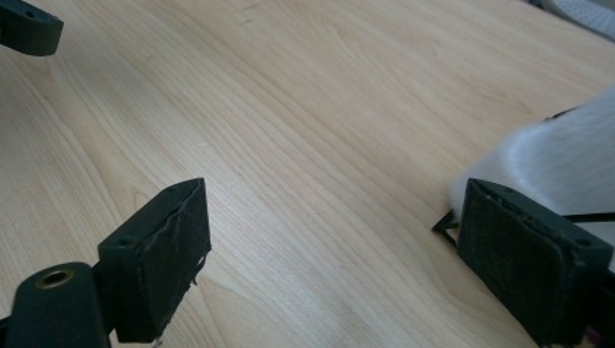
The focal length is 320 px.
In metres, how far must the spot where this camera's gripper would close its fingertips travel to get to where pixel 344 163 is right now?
0.111

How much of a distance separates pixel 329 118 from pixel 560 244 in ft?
0.640

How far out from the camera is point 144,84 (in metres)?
0.248

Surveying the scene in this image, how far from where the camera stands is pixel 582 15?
52.89 inches

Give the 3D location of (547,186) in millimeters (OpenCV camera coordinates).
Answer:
(106, 6, 138)

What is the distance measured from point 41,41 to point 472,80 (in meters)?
0.309

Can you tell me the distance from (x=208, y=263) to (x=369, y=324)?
92 mm

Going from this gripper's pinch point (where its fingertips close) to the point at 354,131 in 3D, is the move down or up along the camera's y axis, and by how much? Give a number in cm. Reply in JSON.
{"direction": "up", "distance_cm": 3.9}

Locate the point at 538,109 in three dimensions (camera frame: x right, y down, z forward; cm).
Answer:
(20.1, -5.6, 27.1)

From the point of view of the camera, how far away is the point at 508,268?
72mm

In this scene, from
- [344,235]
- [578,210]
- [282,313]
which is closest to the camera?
[578,210]

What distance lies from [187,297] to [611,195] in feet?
0.626

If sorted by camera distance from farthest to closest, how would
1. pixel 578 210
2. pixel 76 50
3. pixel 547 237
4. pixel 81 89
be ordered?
1. pixel 76 50
2. pixel 81 89
3. pixel 578 210
4. pixel 547 237

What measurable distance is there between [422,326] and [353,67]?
212 mm

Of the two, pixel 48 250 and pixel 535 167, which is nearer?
pixel 535 167

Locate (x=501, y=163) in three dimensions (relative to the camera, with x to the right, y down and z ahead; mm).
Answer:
(96, -5, 154)

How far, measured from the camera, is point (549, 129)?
14.3 cm

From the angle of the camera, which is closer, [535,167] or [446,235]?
[535,167]

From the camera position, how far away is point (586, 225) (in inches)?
5.01

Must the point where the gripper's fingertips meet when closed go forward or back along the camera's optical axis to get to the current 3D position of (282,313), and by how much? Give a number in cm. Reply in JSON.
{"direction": "forward", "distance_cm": 5.0}

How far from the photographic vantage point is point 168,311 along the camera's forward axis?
0.231 feet

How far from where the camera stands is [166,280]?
0.227ft

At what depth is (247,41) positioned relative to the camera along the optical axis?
11.47 inches

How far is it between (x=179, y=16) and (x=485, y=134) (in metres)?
0.298

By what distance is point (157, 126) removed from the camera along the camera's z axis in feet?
0.740

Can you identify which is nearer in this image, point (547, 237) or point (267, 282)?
point (547, 237)

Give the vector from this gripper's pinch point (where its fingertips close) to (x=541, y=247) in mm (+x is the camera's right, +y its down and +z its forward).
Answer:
(39, 8, -49)
